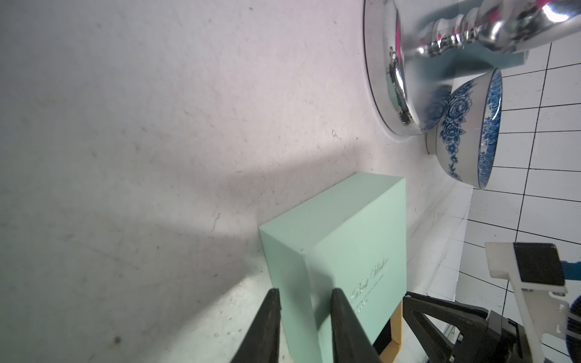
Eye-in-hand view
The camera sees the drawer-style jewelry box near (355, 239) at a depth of 4 inches.
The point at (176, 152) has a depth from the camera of 3 inches.
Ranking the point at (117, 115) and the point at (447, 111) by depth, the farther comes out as the point at (447, 111).
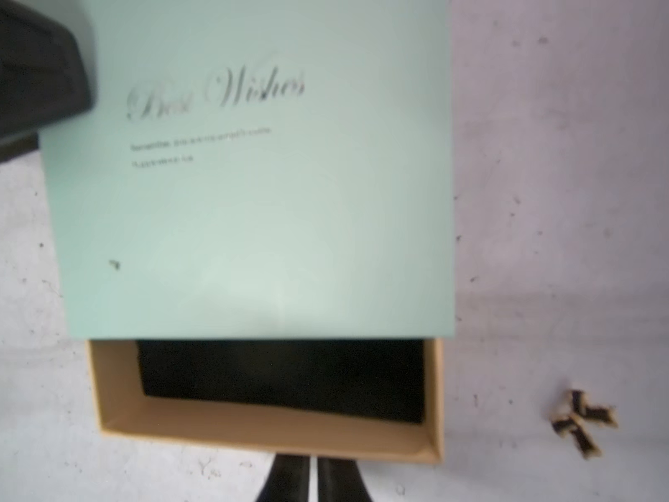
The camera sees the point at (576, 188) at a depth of 3 inches.
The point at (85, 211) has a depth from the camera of 3 inches.
